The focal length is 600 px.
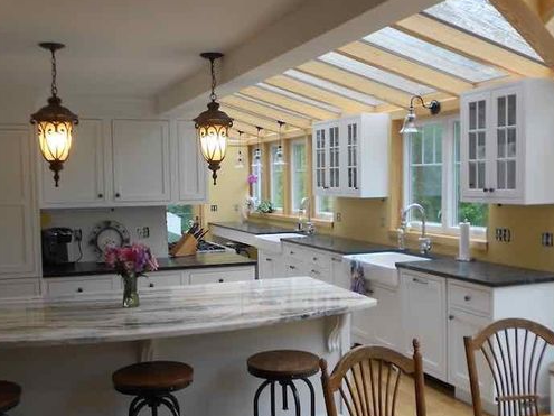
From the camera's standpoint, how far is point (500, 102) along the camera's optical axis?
4148 millimetres

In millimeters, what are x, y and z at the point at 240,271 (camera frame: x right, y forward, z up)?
(-324, 5253, -557)

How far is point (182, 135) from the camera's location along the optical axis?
5.51 meters

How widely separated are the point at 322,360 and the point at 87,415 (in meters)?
1.73

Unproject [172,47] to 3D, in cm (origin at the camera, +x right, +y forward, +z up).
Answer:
(-61, 353, 94)

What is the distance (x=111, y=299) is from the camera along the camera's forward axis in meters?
3.41

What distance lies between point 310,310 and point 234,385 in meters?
0.70

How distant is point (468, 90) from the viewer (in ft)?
15.3

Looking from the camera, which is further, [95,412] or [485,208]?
[485,208]

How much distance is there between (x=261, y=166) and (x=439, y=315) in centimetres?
549

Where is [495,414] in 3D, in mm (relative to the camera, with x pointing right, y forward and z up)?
(1416, 3957, -1338)

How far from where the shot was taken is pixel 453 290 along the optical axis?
13.6 feet

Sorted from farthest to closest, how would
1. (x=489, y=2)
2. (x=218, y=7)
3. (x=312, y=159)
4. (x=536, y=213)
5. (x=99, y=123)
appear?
(x=312, y=159)
(x=99, y=123)
(x=536, y=213)
(x=489, y=2)
(x=218, y=7)

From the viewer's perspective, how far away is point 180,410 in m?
3.32

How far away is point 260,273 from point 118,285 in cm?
302

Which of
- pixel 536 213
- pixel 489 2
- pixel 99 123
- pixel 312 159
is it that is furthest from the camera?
pixel 312 159

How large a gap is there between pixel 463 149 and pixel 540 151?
60cm

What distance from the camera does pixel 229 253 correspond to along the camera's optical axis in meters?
5.88

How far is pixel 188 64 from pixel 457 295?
2.38 metres

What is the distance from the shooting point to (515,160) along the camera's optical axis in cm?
406

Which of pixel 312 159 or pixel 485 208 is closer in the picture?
pixel 485 208

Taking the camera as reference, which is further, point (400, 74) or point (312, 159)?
point (312, 159)

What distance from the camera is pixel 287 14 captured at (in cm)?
292
